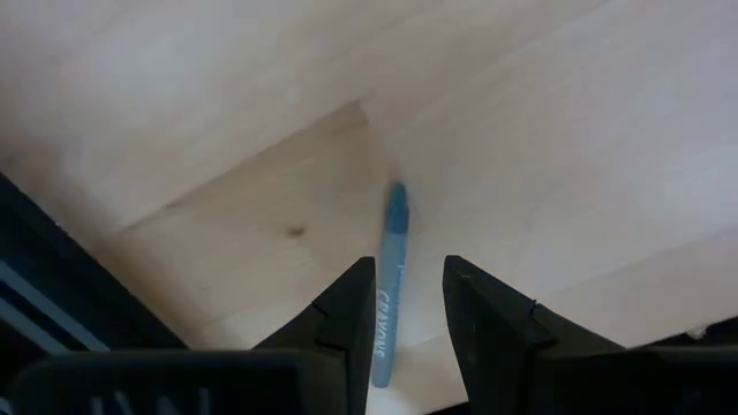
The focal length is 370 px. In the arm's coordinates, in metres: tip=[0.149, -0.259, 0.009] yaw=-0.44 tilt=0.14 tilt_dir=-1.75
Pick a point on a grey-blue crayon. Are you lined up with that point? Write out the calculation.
Grey-blue crayon: pixel (390, 277)
Where the gripper would land: (400, 242)
Gap right in the image: about -0.003 m
Gap up in the image: about -0.014 m
Image right, in the arm's axes = (cos(yaw), sin(yaw)) = (cos(-0.44), sin(-0.44)) = (0.905, -0.426)
Image up, in the arm's axes = (-sin(yaw), cos(yaw)) = (0.426, 0.905)
Move = gap right * image right + gap up * image up = -0.003 * (0.905, -0.426) + (-0.014) * (0.426, 0.905) = (-0.009, -0.011) m
New position = tip + move = (0.149, -0.259) + (-0.009, -0.011) = (0.140, -0.270) m
Length of the move = sqrt((-0.009)^2 + (-0.011)^2) = 0.014 m
Lined up (within 0.02 m)? 0.014 < 0.02, so yes
